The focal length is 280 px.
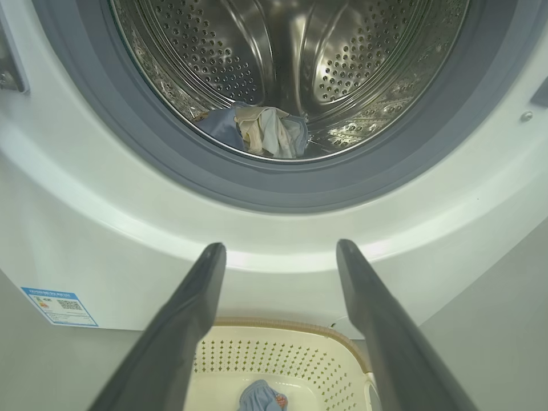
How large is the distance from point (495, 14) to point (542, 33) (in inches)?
1.32

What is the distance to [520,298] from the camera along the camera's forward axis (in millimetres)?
629

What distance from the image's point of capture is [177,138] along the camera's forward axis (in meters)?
0.259

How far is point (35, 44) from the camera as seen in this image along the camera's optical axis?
0.172 m

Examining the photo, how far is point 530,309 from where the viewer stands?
609mm

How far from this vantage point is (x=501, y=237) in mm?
287

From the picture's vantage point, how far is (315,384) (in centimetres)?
41.6

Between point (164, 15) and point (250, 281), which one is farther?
point (164, 15)

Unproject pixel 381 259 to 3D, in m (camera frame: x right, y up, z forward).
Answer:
(0.119, -0.061, 0.309)

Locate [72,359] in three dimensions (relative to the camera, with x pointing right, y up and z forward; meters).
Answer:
(-0.295, -0.226, 0.418)

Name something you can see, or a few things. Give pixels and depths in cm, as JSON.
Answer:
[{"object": "blue label", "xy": [60, 306], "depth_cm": 37.2}, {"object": "steel drum", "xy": [289, 62], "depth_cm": 47.9}]

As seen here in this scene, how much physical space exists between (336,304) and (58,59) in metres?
0.381

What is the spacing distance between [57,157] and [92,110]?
0.186 feet

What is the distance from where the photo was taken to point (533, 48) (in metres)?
0.175

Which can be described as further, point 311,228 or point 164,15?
point 164,15

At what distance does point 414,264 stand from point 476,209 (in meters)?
0.093

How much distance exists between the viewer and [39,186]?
0.763 ft

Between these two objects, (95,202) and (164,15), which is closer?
(95,202)
